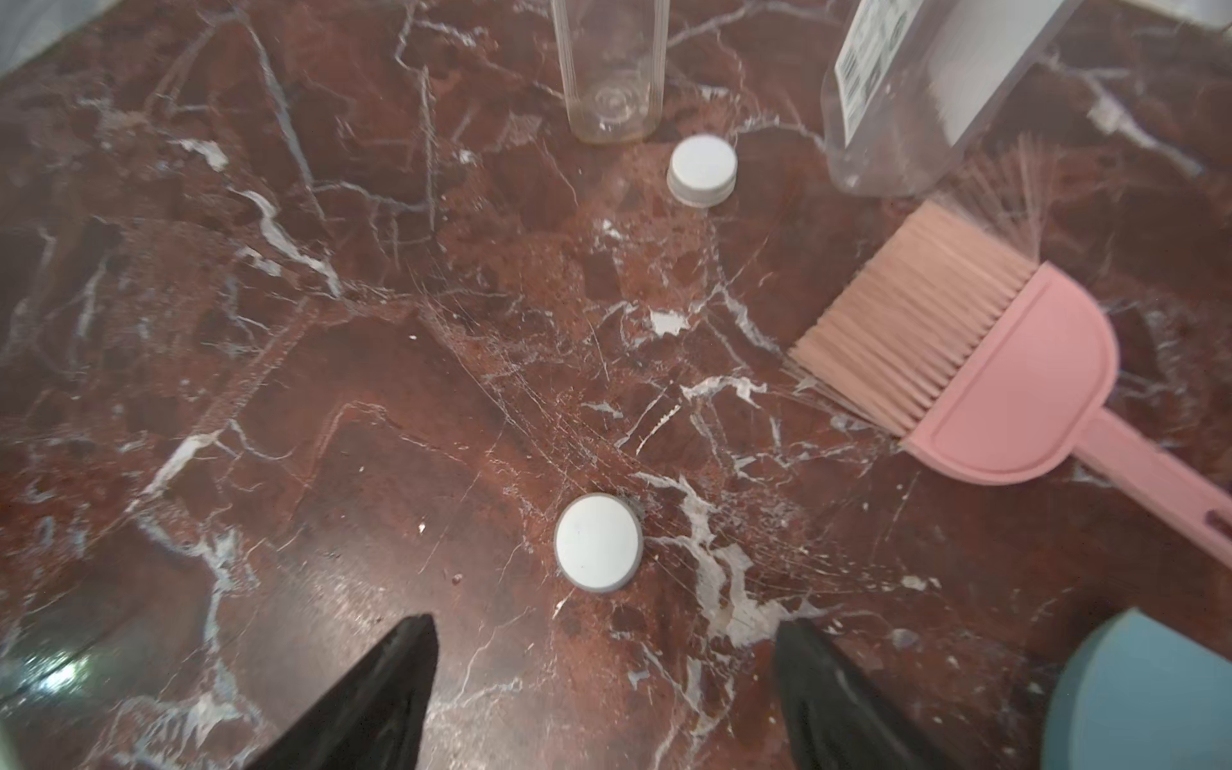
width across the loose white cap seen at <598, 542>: 4.0 cm
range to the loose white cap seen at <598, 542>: 19.3 cm
